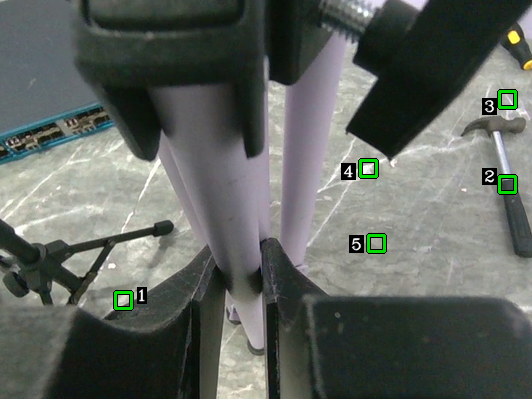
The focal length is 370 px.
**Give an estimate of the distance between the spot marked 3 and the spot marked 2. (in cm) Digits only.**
13.5

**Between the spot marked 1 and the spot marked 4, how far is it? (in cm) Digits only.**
28.7

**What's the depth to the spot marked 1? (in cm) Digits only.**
35.1

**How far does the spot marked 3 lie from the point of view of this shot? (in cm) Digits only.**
44.9

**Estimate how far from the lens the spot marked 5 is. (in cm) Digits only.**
36.5

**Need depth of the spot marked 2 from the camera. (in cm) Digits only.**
37.8

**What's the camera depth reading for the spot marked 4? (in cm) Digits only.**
41.1

